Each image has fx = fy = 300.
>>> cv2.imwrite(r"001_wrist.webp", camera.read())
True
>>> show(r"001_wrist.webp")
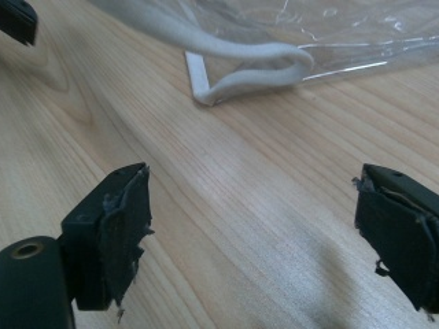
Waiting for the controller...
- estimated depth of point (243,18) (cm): 22.0
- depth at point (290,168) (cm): 14.7
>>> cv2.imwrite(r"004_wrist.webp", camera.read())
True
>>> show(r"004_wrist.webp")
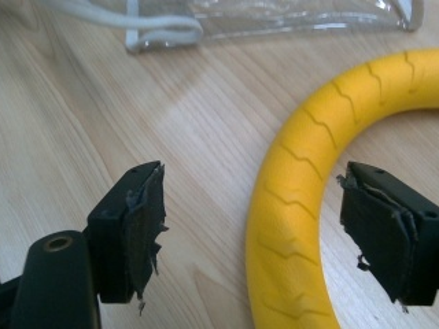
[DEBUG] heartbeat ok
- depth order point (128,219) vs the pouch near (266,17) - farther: pouch near (266,17)
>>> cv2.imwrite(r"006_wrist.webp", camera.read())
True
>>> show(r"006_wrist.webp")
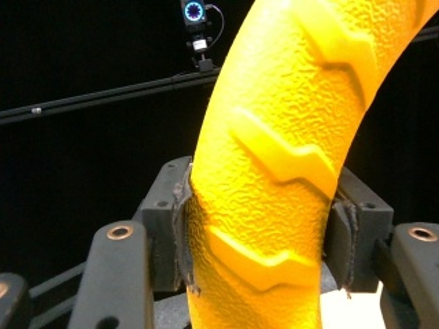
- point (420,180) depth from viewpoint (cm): 125.1
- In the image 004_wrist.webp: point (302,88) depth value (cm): 23.0
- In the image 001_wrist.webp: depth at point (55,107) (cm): 19.1
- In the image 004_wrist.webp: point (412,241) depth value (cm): 6.7
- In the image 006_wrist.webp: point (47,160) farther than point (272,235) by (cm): 102.4
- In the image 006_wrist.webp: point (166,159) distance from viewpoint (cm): 113.4
